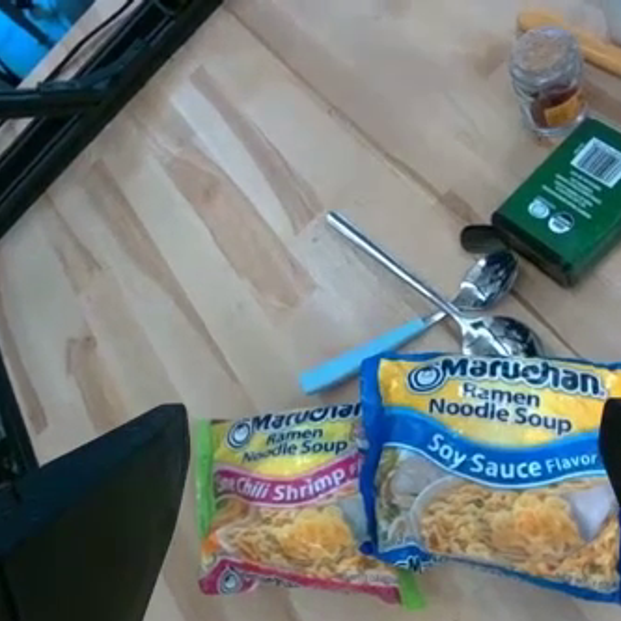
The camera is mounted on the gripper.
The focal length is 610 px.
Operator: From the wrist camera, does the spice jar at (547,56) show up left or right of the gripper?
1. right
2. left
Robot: 1.
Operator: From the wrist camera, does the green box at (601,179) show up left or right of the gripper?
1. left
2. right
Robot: 2.
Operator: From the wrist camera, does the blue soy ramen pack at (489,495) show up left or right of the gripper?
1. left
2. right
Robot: 2.
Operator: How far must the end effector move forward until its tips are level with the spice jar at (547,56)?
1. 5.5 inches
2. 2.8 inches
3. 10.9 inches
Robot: 3.
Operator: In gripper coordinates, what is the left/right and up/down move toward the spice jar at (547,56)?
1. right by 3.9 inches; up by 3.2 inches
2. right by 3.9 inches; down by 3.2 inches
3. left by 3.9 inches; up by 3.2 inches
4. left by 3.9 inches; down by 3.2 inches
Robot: 1.
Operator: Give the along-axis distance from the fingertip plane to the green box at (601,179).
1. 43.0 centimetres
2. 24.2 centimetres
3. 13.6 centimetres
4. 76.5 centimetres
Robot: 2.
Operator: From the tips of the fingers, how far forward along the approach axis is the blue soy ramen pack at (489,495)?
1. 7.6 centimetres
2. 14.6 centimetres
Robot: 2.
